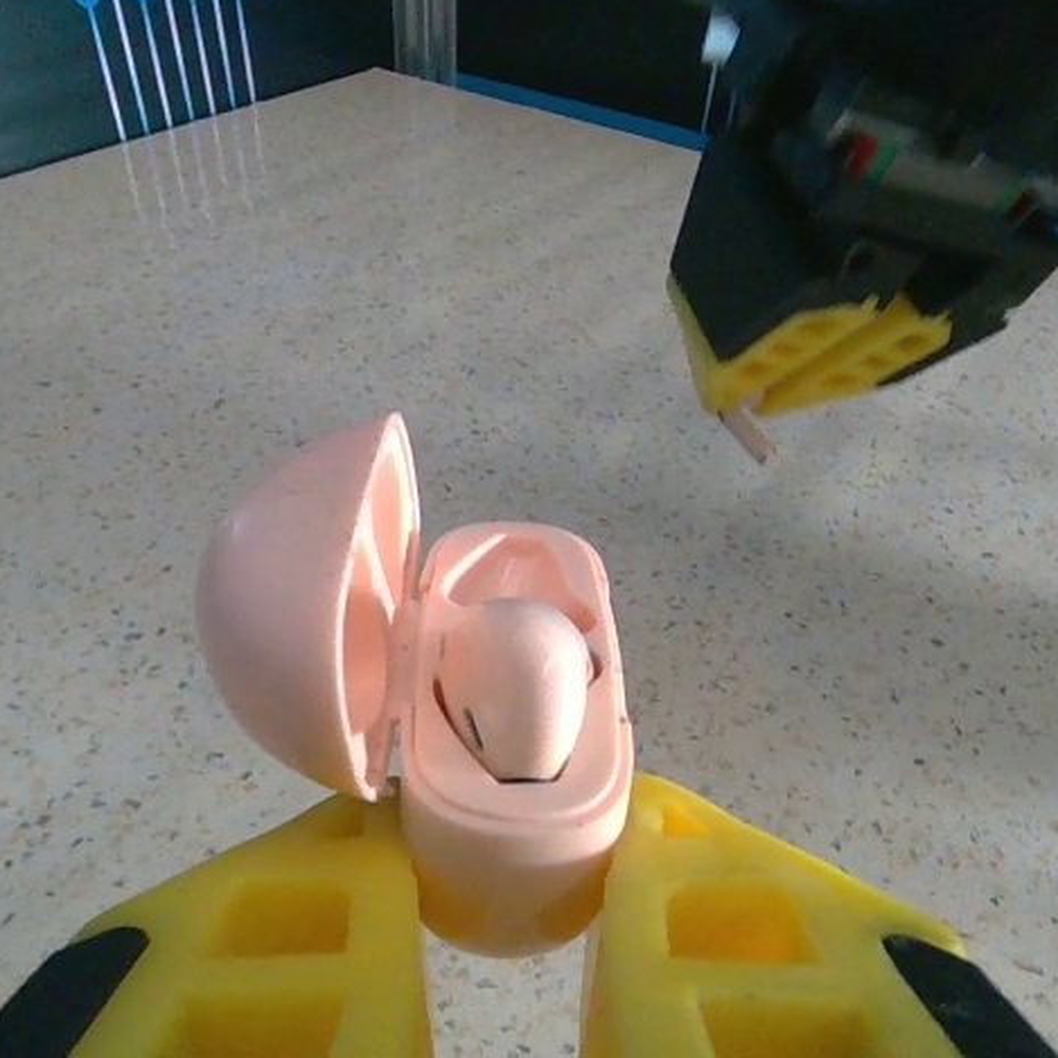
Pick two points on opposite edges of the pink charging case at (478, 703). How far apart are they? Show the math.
Physical size ≈ 4.4 cm
Endpoints: (268, 476), (611, 847)
Apparent size = √((611 - 268)² + (847 - 476)²) = 505 px
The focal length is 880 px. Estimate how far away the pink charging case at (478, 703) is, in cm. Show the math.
Distance from the camera = focal length × physical size / apparent size = 880 × 4.4 / 505 = 7.7 cm
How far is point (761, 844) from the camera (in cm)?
7.2
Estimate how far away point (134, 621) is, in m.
0.261
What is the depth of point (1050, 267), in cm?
19.5
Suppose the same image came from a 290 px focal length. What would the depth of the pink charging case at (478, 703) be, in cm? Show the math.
Distance from the camera = focal length × physical size / apparent size = 290 × 4.4 / 505 = 2.5 cm
